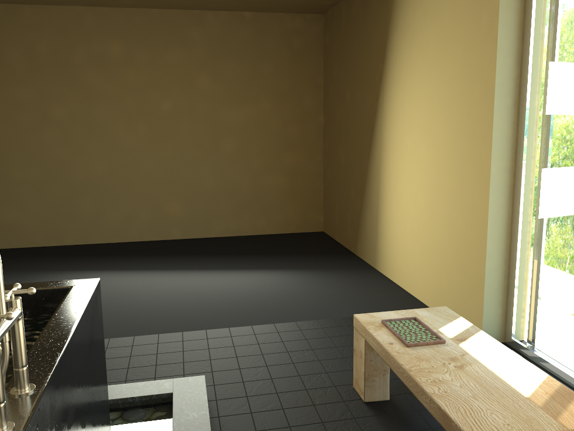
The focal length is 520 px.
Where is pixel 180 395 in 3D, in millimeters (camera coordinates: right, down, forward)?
(-511, 864, 2501)

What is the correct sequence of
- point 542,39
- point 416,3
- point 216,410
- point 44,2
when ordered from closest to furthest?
point 216,410
point 542,39
point 416,3
point 44,2

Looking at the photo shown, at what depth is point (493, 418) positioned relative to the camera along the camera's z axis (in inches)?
67.3

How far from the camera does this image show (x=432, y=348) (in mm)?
2245

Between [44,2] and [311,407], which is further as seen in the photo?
[44,2]

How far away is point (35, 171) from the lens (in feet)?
19.2

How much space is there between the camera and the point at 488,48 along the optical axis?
3.00 metres

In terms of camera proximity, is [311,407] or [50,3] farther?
[50,3]

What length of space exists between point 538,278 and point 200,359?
1.99 metres

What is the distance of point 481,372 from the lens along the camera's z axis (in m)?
2.02

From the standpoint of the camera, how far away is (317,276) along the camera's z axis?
470 centimetres

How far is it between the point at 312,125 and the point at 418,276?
2.94 metres

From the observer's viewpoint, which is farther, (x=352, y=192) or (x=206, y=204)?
(x=206, y=204)

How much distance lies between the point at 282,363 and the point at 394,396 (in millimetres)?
680

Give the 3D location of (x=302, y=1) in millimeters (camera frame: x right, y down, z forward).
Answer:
(170, -2296, 5545)

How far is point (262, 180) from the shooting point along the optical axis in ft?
21.0

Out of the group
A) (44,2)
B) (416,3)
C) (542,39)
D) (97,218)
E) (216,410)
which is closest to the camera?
(216,410)

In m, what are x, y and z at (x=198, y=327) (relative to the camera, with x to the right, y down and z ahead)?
(-0.61, 0.76, 3.55)

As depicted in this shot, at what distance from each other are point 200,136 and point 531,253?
416 centimetres

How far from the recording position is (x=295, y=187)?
6.50m

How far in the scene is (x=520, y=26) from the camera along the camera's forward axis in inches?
115

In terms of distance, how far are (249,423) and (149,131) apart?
4.35 meters

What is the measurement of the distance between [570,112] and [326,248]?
134 inches
